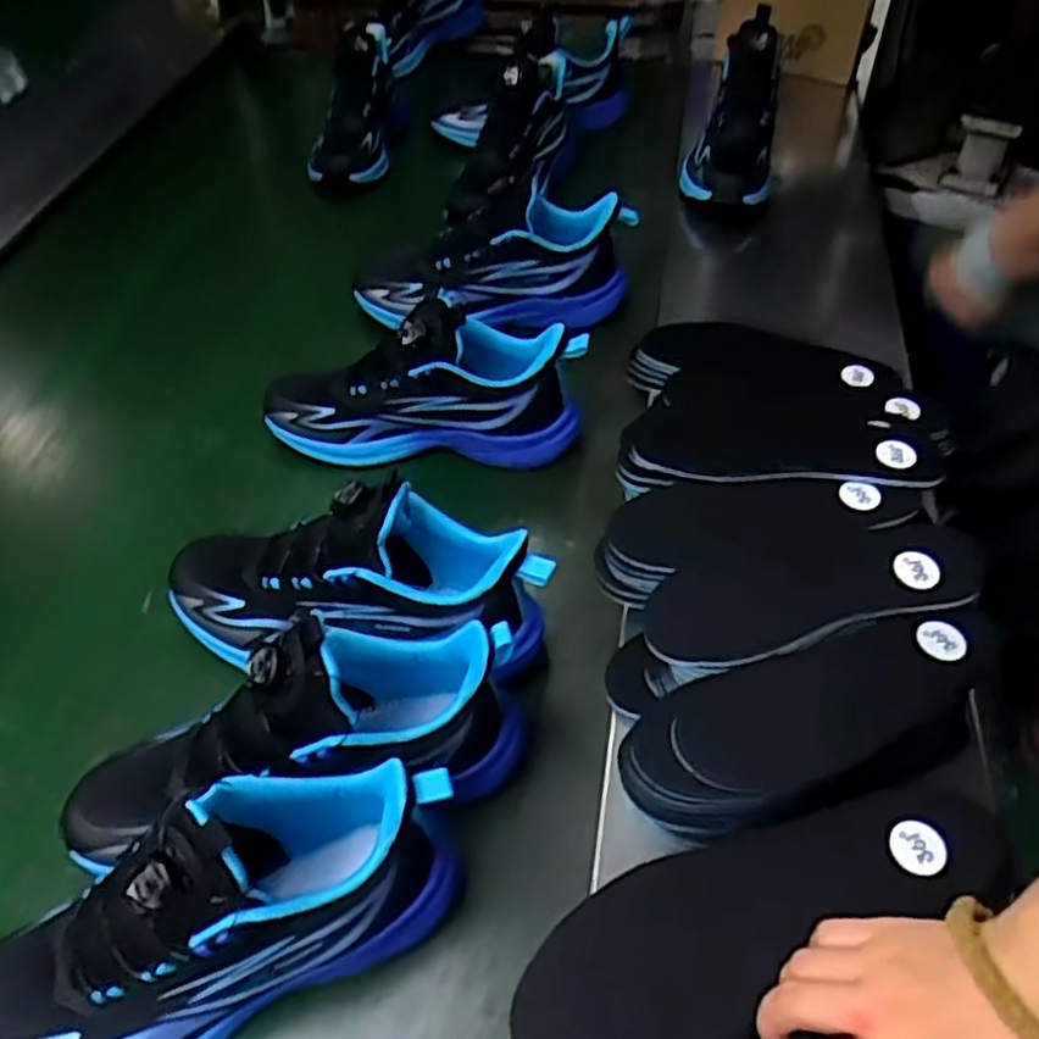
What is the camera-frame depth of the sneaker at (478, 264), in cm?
85.1
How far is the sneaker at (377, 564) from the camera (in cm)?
58.5
